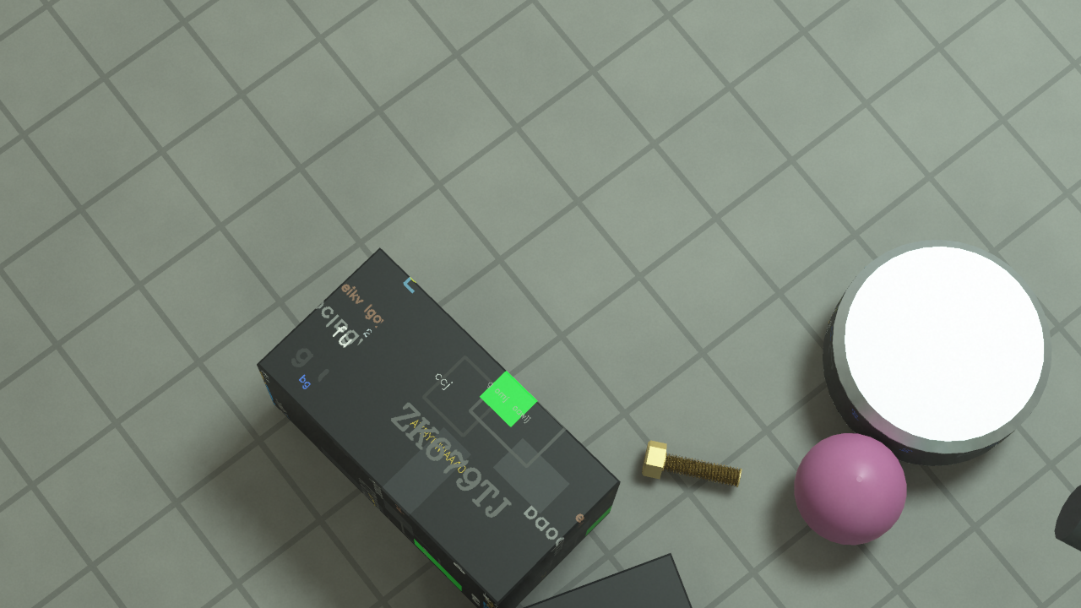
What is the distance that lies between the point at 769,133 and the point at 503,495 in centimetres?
20.8

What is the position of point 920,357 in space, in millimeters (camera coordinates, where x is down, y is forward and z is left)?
(21, 853, -146)

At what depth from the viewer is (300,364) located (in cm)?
80.9

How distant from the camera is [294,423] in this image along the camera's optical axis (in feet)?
2.86

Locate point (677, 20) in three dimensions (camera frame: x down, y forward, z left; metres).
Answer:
(-0.118, 0.923, -0.057)

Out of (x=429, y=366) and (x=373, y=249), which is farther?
(x=373, y=249)

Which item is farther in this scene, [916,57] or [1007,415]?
[916,57]

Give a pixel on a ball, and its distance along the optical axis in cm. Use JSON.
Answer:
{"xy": [850, 489], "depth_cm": 83.3}

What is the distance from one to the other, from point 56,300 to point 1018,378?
1.244 ft

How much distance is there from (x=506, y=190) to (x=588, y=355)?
7.6 centimetres

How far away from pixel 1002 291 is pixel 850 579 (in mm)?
126

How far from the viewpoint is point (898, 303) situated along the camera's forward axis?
2.817ft

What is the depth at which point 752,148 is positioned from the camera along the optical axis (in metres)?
0.91

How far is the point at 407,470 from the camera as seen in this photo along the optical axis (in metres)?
0.80

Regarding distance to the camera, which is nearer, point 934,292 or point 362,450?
point 362,450

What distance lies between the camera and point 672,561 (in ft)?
2.61

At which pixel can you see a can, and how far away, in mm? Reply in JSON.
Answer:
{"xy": [937, 352], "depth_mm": 854}

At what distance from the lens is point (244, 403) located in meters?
0.88

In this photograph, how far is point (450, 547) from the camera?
31.24 inches
